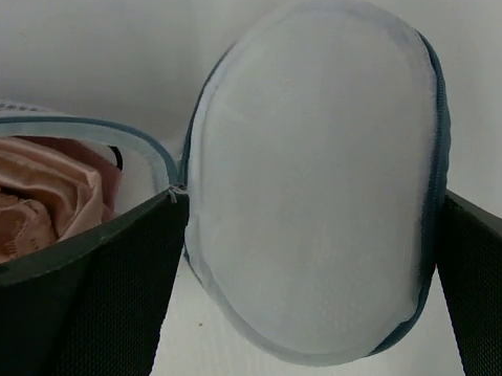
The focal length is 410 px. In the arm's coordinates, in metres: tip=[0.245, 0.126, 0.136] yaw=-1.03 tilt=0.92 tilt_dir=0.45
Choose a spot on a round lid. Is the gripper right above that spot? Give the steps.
Round lid: pixel (311, 178)
Where the gripper would land: (304, 194)
Gap right in the picture ~ 0.001 m
Gap up in the picture ~ 0.006 m
Picture right, in the arm's axes = (cos(yaw), sin(yaw)) = (cos(-1.03), sin(-1.03)) = (0.515, -0.857)
Picture up, in the arm's axes = (-sin(yaw), cos(yaw)) = (0.857, 0.515)
Move = gap right * picture right + gap up * picture up = 0.001 * (0.515, -0.857) + 0.006 * (0.857, 0.515) = (0.006, 0.002) m
Goal = tip + move = (0.245, 0.126) + (0.006, 0.002) = (0.251, 0.128) m
Distance to move = sqrt(0.006**2 + 0.002**2) = 0.006 m
Lined up (within 0.02 m)? 0.006 < 0.02, so yes
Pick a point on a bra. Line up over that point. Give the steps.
Bra: pixel (18, 199)
Where the gripper would land: (304, 194)
Gap right in the picture ~ -0.146 m
Gap up in the picture ~ -0.008 m
Picture right, in the arm's axes = (cos(yaw), sin(yaw)) = (cos(-1.03), sin(-1.03)) = (0.515, -0.857)
Picture up, in the arm's axes = (-sin(yaw), cos(yaw)) = (0.857, 0.515)
Move = gap right * picture right + gap up * picture up = -0.146 * (0.515, -0.857) + (-0.008) * (0.857, 0.515) = (-0.082, 0.121) m
Goal = tip + move = (0.245, 0.126) + (-0.082, 0.121) = (0.163, 0.247) m
Distance to move = sqrt((-0.082)**2 + 0.121**2) = 0.146 m
Lined up before the move (within 0.02 m)? 0.146 >= 0.02, so no
